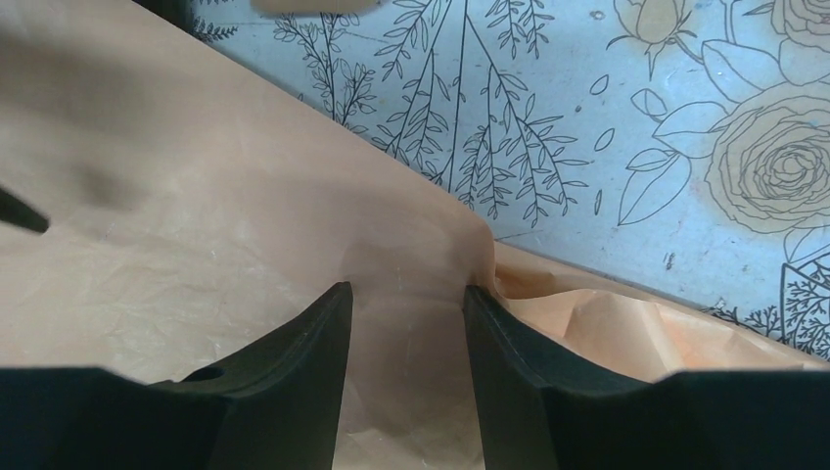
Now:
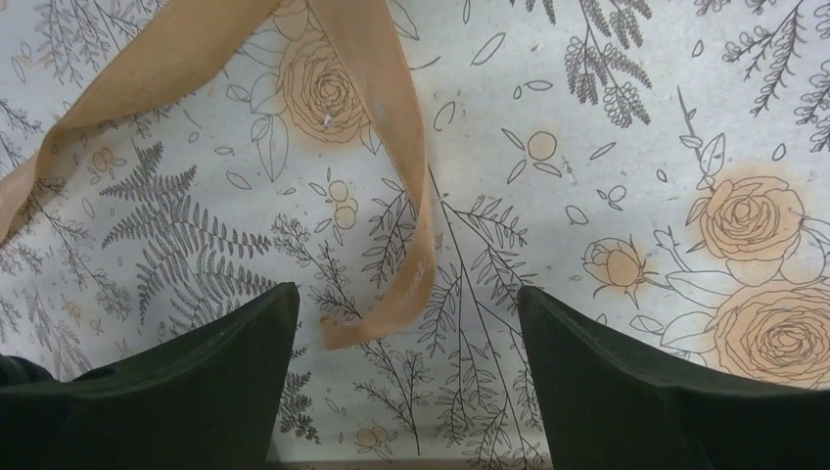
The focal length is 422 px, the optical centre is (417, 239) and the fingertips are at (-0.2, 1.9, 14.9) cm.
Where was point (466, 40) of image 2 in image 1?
out of view
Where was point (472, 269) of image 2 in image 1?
out of view
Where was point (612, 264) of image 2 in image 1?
[648, 8]
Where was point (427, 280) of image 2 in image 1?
out of view
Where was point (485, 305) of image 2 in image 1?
[475, 25]
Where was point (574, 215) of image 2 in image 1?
out of view
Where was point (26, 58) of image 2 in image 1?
out of view
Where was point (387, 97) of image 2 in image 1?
out of view
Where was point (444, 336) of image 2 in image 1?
[410, 55]
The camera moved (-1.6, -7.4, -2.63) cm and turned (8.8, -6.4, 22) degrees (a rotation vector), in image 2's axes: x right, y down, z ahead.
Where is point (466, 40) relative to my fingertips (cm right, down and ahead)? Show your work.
In image 1: out of view, so can't triangulate
Depth by eye ≈ 13.4 cm
Right of the camera = (x - centre x) * depth / focal length = (466 - 417) * 13.4 / 422 = 1.6 cm
Down from the camera = (y - centre y) * depth / focal length = (40 - 239) * 13.4 / 422 = -6.3 cm
Offset = (right, down, depth) - fingertips = (1.6, -6.3, 13.4) - (-0.2, 1.9, 14.9) = (1.8, -8.2, -1.5) cm
Would closing now pinch that exact spot? no
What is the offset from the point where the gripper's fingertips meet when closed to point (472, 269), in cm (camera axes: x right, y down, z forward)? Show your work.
In image 1: out of view, so can't triangulate
Depth by eye ≈ 15.5 cm
Right of the camera = (x - centre x) * depth / focal length = (472 - 417) * 15.5 / 422 = 2.0 cm
Down from the camera = (y - centre y) * depth / focal length = (269 - 239) * 15.5 / 422 = 1.1 cm
Offset = (right, down, depth) - fingertips = (2.0, 1.1, 15.5) - (-0.2, 1.9, 14.9) = (2.2, -0.8, 0.6) cm
Would closing now pinch that exact spot? maybe
